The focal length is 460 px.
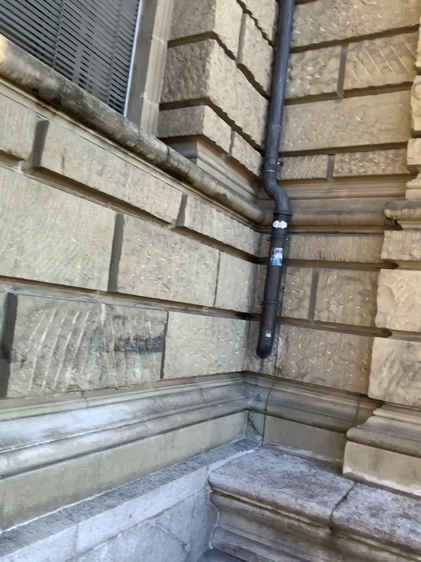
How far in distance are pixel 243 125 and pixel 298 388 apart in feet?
7.41

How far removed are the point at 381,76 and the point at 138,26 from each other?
2.06 m

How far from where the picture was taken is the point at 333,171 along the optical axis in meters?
4.03

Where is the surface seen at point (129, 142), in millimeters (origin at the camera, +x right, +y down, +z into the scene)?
(-439, -721, 2533)

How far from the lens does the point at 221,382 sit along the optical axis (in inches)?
145

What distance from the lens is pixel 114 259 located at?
2.52 metres

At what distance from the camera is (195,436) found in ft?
10.4

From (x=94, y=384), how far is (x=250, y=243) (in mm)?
2005

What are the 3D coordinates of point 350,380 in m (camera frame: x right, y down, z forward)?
(1.10, 0.82, 3.63)

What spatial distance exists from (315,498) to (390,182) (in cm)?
248

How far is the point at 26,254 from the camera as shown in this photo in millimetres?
2008

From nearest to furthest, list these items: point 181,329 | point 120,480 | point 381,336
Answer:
point 120,480 < point 181,329 < point 381,336

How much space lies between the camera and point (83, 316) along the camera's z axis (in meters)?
2.31

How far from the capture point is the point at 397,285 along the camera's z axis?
3445 mm

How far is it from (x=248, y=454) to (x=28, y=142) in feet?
8.56

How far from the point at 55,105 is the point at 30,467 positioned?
5.32 feet

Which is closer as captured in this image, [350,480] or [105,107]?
[105,107]

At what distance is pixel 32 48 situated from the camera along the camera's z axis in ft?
9.24

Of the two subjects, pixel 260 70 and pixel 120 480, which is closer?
pixel 120 480

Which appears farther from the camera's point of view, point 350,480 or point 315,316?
point 315,316

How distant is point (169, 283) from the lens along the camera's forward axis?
2947 millimetres

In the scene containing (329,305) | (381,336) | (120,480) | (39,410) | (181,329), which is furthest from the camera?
(329,305)

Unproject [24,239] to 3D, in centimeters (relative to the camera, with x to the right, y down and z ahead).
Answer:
(-80, -15, 199)
